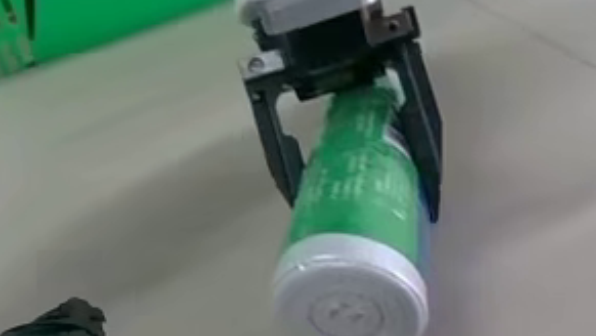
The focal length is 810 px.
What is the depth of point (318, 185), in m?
0.309
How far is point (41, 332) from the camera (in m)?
0.093
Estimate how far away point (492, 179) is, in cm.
37.0
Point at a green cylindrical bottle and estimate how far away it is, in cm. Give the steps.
Location: (351, 304)
Edge pixels: (291, 227), (424, 227)
Span in the image = 424 - 291 = 133 px
Physical span: about 5.1 cm
Depth = focal length * physical span / span in the image = 810 * 5.1 / 133 = 31.1 cm
